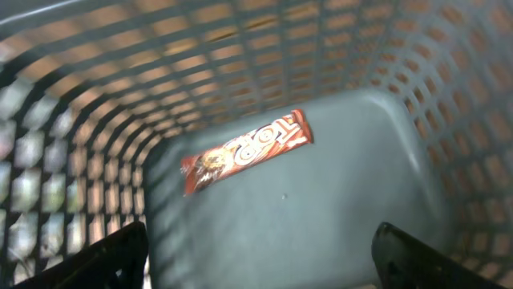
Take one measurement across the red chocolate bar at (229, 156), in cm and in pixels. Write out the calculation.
True span: about 17.6 cm
Opposite edges: (185, 175), (307, 124)
Apparent span = sqrt((307 - 185)^2 + (175 - 124)^2) = 132 px
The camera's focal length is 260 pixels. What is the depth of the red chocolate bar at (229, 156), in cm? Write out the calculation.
Distance from the camera = focal length * true span / apparent span = 260 * 17.6 / 132 = 34.7 cm
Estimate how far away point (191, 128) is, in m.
0.355
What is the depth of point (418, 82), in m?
0.294
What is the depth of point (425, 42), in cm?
25.7
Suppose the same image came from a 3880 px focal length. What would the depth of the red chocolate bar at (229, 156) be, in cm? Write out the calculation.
Distance from the camera = focal length * true span / apparent span = 3880 * 17.6 / 132 = 517.3 cm
